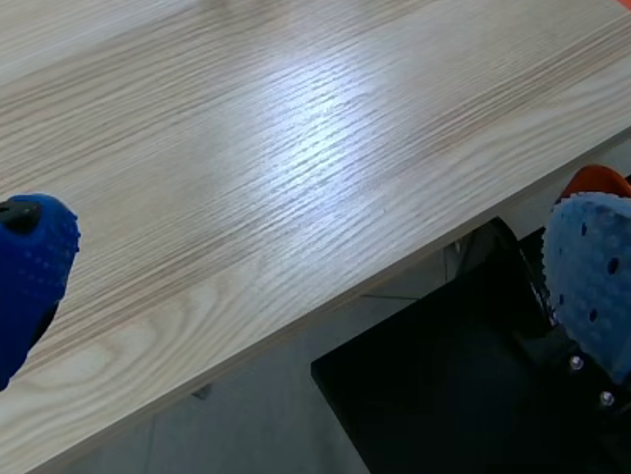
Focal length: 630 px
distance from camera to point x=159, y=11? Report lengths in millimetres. 355 millimetres
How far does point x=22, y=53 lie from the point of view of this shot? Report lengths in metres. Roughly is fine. 0.34 metres
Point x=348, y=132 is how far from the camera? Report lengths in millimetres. 315 millimetres
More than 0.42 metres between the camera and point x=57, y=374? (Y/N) N
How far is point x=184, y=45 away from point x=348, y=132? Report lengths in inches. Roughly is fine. 4 inches
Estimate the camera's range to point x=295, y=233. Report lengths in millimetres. 288 millimetres
